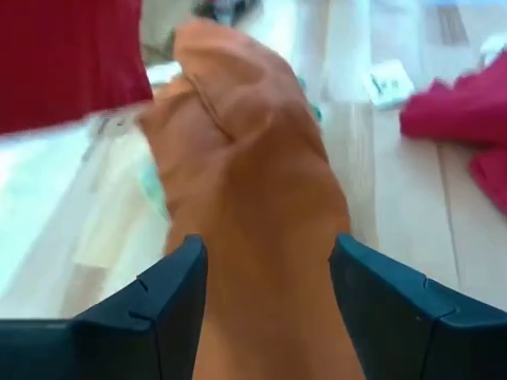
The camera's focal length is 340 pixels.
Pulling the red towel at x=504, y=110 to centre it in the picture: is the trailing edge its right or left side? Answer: Right
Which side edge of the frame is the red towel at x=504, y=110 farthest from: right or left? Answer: Left
